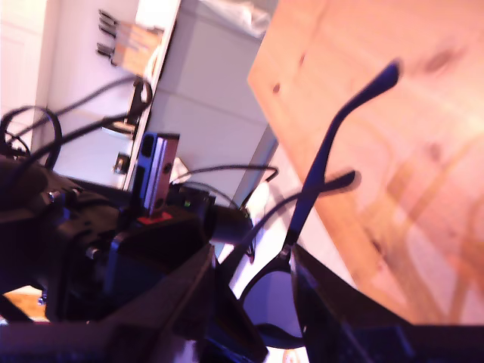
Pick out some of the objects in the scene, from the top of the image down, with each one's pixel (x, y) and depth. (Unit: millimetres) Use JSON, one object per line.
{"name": "black-handled knife", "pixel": [108, 18], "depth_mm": 2049}
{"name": "white plastic bag", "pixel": [254, 20], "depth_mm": 1767}
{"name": "black-handled knife", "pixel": [110, 31], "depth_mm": 2083}
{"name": "black-handled knife", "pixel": [104, 51], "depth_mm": 2131}
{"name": "wooden knife block", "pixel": [133, 53], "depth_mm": 2143}

